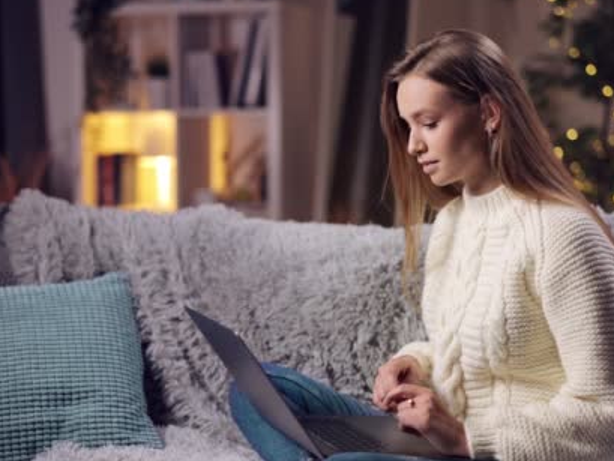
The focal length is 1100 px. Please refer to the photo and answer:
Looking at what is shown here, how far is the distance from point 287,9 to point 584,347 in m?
2.97

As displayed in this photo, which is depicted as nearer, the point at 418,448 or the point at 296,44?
the point at 418,448

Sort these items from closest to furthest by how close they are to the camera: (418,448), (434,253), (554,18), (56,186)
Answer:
1. (418,448)
2. (434,253)
3. (554,18)
4. (56,186)

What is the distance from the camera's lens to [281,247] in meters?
2.08

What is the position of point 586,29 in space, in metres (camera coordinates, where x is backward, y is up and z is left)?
(-3.83, 0.71, -0.98)

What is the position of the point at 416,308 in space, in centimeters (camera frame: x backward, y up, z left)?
(-193, -14, -19)

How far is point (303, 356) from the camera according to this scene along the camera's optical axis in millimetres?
1971

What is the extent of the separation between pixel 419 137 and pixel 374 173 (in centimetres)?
251

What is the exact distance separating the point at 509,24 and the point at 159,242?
2668 millimetres

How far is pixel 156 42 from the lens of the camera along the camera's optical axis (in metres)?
4.40

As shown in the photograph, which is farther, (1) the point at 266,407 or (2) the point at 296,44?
(2) the point at 296,44

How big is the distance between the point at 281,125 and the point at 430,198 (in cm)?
237

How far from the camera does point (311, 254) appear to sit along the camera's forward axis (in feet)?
6.70

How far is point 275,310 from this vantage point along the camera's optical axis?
2.00 meters

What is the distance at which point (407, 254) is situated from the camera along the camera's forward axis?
185 cm

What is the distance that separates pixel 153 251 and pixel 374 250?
0.42 metres

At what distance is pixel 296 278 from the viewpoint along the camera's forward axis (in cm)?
202

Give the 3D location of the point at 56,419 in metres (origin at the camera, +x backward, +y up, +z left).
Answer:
(-1.76, -0.30, 0.40)

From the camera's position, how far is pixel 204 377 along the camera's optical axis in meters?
1.99

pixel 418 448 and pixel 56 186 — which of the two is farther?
pixel 56 186

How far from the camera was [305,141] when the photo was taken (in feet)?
14.2

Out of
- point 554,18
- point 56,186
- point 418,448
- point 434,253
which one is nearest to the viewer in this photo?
point 418,448

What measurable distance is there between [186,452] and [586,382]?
699mm
